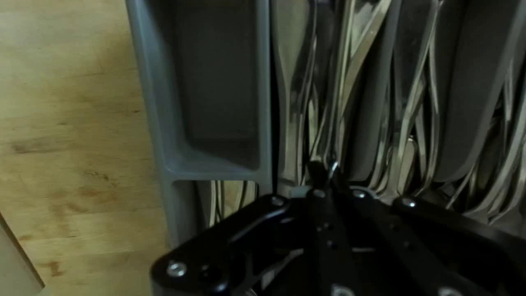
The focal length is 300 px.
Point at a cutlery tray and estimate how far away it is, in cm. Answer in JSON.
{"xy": [265, 103], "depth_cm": 17.4}
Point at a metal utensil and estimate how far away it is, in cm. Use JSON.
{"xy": [333, 106], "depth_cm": 17.8}
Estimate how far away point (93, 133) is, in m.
0.23
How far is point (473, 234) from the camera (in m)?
0.10
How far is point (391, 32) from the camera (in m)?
0.15
